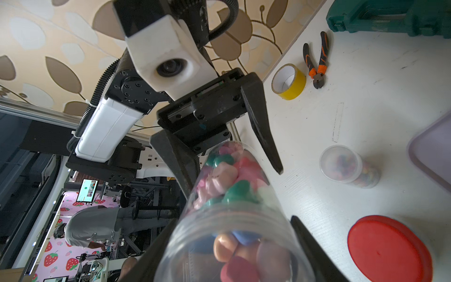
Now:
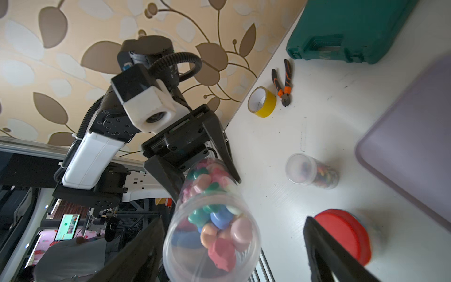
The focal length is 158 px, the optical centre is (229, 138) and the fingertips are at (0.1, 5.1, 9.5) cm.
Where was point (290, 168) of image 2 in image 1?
[325, 162]
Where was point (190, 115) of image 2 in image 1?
[225, 77]
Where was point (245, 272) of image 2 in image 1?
out of view
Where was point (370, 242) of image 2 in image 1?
[432, 261]
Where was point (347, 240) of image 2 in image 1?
[405, 256]
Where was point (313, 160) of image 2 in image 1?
[358, 156]
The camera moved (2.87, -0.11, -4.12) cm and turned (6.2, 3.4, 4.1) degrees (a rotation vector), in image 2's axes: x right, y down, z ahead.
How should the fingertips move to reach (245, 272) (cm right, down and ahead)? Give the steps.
Match in image 1: out of view, so can't triangulate
Estimated depth ≈ 10.3 cm
Right of the camera ≈ 1.0 cm
Down from the camera ≈ 8.2 cm
Offset = (right, down, depth) − fingertips = (1.0, 8.2, 10.3) − (0.1, 5.1, 9.5) = (0.9, 3.1, 0.8) cm
Between the fingers? no
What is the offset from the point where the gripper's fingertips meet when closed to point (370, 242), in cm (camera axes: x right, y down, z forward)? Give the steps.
Match in image 1: (432, 261)
Lens distortion: small
Without the rotation = (432, 261) rotated by (-6.2, -3.4, -4.1) degrees = (433, 265)
Shift in x = 433 − 370 = 63 px
Pixels from centre = 433 − 229 = 204 px
Depth = (focal length × move right − pixels from centre × move ahead) ÷ shift = (158 × 2.87 − 204 × (-4.12)) ÷ 63 = (453.46 − (-840.48)) ÷ 63 = 1293.94 ÷ 63 = 20.5 cm
Right of the camera ≈ 18.4 cm
Down from the camera ≈ 12.8 cm
Offset = (right, down, depth) − fingertips = (18.4, 12.8, 20.5) − (0.1, 5.1, 9.5) = (18.3, 7.7, 11.0) cm
Between the fingers? no
